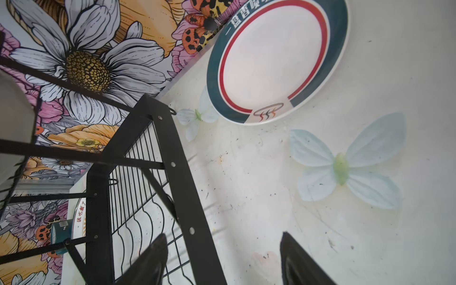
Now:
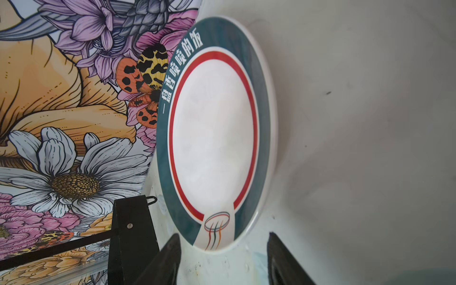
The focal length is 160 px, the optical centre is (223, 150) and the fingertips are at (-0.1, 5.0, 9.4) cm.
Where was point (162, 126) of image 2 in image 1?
[220, 46]
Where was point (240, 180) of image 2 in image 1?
[297, 83]
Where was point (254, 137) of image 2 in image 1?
[319, 54]
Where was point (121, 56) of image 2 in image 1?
out of view
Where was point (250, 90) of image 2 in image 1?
[326, 27]
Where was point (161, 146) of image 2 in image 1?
[214, 60]
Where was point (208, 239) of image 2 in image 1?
[260, 118]
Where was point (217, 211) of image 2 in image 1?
[267, 105]
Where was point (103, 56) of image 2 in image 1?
out of view
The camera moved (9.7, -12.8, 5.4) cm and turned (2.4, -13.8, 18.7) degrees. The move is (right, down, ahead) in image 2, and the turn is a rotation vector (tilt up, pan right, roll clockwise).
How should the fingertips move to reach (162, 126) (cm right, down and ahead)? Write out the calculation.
Same point in image 1: (220, 46)
Lens distortion: small, but non-square pixels can throw off triangulation
Depth by eye ≈ 23.3 cm
Right of the camera ≈ -8.9 cm
Down from the camera ≈ -3.3 cm
From the fingertips = (right, down, depth) - fingertips = (-8.9, -3.3, 23.3) - (-0.1, 5.0, 9.4) = (-8.8, -8.3, 13.9) cm
Between the fingers? no
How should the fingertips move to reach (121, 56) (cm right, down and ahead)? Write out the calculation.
Same point in image 1: out of view, so can't triangulate
Depth by eye ≈ 22.5 cm
Right of the camera ≈ -14.4 cm
Down from the camera ≈ -12.5 cm
From the fingertips = (right, down, depth) - fingertips = (-14.4, -12.5, 22.5) - (-0.1, 5.0, 9.4) = (-14.3, -17.5, 13.1) cm
Between the fingers? no
